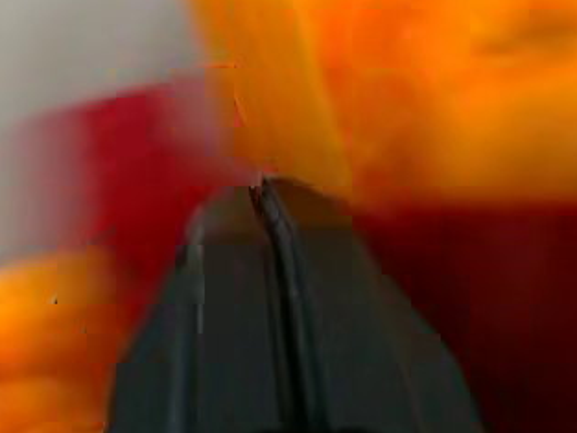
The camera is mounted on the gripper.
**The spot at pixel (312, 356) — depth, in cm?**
About 6.3 centimeters

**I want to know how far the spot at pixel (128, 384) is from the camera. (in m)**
About 0.065 meters

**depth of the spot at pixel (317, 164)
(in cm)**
About 9.9 centimeters

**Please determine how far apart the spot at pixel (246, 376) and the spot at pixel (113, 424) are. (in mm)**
About 13 millimeters

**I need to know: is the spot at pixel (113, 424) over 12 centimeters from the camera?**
No

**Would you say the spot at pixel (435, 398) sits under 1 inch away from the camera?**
No

